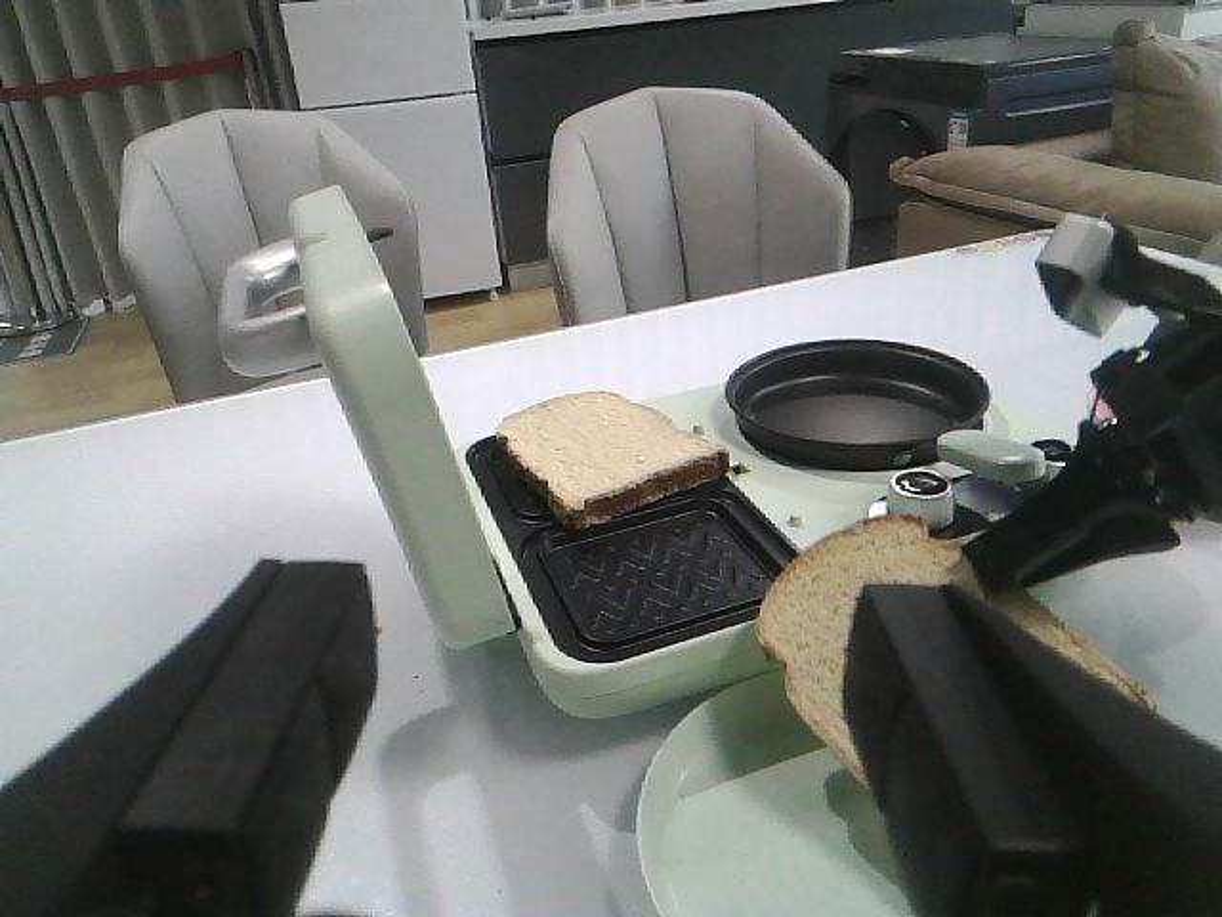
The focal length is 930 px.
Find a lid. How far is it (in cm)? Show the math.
Position in the image: (358, 329)
Opposite edges: (356, 434), (434, 403)
Apparent span = √((434 − 356)² + (434 − 403)²) = 84 px
Actual span ≈ 3.0 cm
Depth = focal length × actual span ÷ apparent span = 930 × 3.0 ÷ 84 = 33.2 cm
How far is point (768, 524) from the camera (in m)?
0.504
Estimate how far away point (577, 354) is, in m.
0.910
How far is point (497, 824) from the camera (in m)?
0.415
